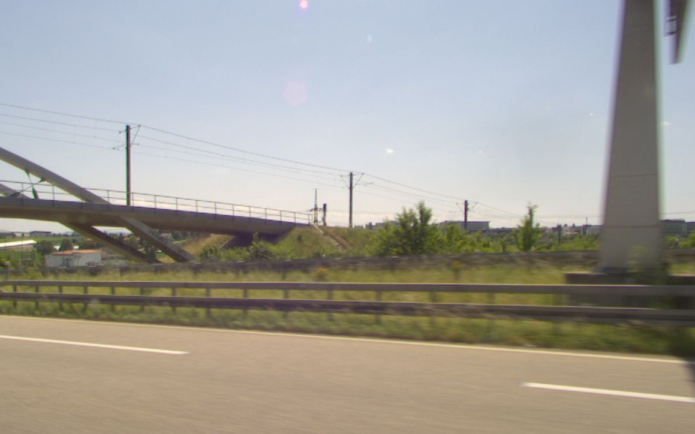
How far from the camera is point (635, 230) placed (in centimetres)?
1401

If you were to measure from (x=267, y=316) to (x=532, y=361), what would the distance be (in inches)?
295

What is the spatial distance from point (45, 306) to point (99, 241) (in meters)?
38.0

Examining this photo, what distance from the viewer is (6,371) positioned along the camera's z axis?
8150 mm

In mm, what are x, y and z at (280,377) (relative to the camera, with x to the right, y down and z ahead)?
(-971, 2216, 8280)

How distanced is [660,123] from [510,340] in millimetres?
5734

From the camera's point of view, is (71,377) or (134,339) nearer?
(71,377)

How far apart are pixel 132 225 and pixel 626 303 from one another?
136 ft

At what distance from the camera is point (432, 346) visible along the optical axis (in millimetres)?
12164

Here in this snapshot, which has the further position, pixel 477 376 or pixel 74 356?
pixel 74 356

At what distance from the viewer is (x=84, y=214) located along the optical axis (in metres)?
46.9

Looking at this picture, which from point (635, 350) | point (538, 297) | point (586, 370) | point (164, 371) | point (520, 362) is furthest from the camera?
point (538, 297)

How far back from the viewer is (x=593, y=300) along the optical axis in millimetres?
13942

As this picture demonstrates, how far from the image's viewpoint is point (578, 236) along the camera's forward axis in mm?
35938

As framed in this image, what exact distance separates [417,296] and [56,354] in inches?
388

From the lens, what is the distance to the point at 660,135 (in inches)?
548

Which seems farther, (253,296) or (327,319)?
(253,296)

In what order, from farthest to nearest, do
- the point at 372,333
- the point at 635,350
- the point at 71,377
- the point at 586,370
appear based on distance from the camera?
the point at 372,333 → the point at 635,350 → the point at 586,370 → the point at 71,377

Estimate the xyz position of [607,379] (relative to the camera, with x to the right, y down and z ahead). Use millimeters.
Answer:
(3656, 2243, 8722)

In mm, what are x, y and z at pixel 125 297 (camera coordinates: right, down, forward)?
(-6973, 2416, 17659)

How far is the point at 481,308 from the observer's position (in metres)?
13.1

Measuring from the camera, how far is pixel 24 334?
1320 cm

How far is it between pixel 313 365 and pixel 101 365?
11.2 feet
